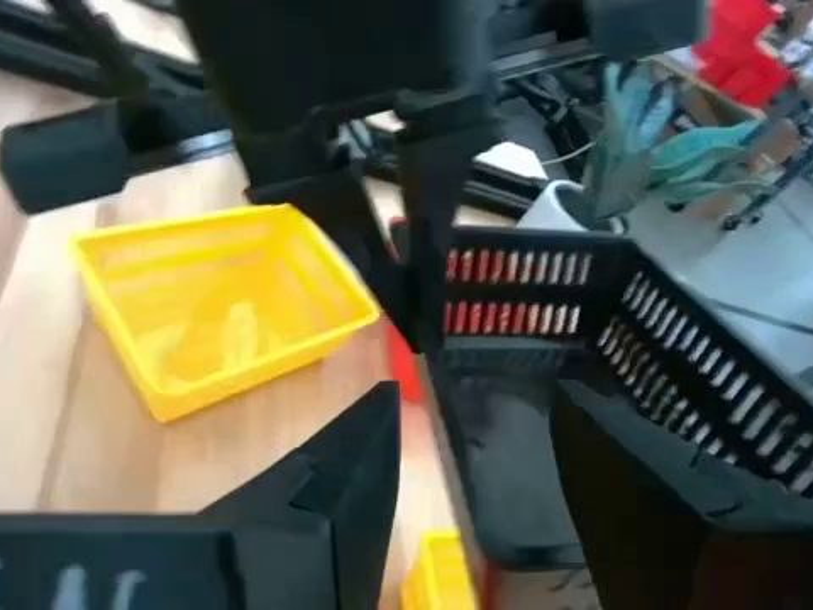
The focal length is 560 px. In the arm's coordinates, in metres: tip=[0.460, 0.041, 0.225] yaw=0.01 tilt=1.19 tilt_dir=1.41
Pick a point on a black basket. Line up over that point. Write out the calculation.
Black basket: pixel (674, 390)
Going straight down, the gripper lands: below the picture
Error right in the picture ~ 0.119 m
Error up in the picture ~ 0.072 m
Picture right, in the arm's axes = (cos(yaw), sin(yaw)) = (cos(0.01), sin(0.01)) = (1.000, 0.010)
Picture up, in the arm's axes = (-sin(yaw), cos(yaw)) = (-0.010, 1.000)
Move = error right * picture right + error up * picture up = 0.119 * (1.000, 0.010) + 0.072 * (-0.010, 1.000) = (0.118, 0.073) m
Goal = tip + move = (0.460, 0.041) + (0.118, 0.073) = (0.578, 0.114) m
Distance to move = sqrt(0.118**2 + 0.073**2) = 0.139 m
Already lined up (within 0.02 m)? 0.139 >= 0.02, so no
